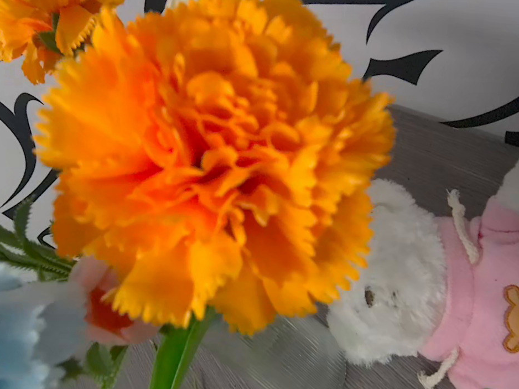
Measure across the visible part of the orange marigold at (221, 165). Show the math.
Physical size ≈ 6.8 cm
Edge pixels: (58, 194), (393, 135)
Size in pixels = √((393 − 58)² + (194 − 135)²) = 340 px
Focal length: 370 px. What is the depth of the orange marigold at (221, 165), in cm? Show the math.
Distance = focal length × physical size / size in pixels = 370 × 6.8 / 340 = 7.4 cm
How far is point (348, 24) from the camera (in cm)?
44.6
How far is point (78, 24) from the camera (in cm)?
19.7
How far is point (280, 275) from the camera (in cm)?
7.2
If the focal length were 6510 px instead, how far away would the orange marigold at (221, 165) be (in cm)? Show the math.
Distance = focal length × physical size / size in pixels = 6510 × 6.8 / 340 = 130.2 cm
